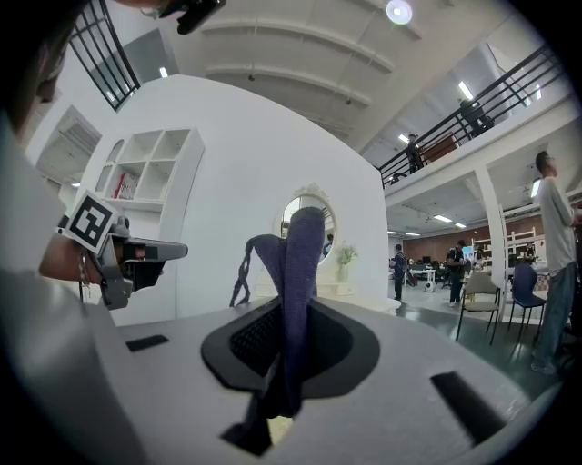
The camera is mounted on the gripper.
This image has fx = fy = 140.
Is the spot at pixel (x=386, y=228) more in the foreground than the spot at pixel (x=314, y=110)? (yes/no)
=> Yes.
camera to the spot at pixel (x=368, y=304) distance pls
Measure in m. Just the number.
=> 0.72
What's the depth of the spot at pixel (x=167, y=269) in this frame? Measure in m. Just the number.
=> 0.72
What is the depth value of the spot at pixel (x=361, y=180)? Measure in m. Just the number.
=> 1.32
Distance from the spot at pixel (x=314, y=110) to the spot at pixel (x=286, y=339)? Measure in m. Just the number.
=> 5.80
